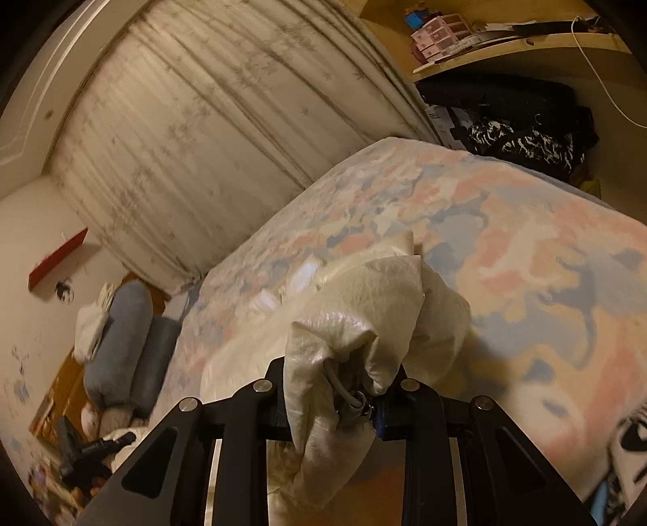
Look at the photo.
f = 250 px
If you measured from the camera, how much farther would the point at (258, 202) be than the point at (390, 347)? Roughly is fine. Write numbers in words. one hundred sixty-seven centimetres
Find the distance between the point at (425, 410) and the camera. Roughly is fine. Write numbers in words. seven centimetres
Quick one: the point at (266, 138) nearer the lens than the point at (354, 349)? no
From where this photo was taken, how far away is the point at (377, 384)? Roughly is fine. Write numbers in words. eight centimetres
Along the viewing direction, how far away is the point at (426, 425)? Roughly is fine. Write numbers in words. six centimetres
